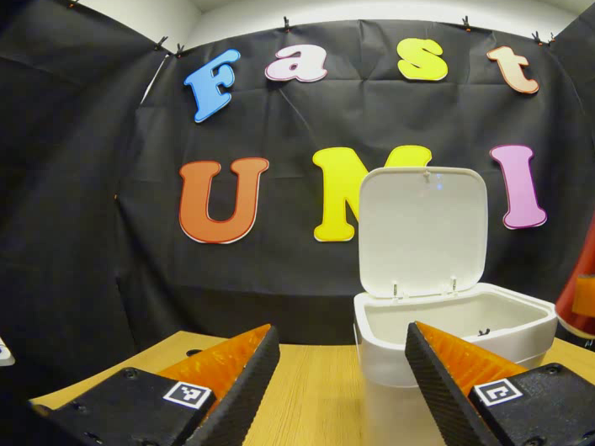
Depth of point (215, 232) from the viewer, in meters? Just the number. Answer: 0.720
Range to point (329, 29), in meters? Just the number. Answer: 0.734
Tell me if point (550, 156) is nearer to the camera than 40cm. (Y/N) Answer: N
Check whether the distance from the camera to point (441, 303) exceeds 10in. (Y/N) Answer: Y
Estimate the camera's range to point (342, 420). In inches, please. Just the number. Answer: 13.0
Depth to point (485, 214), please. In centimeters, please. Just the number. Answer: 29.4
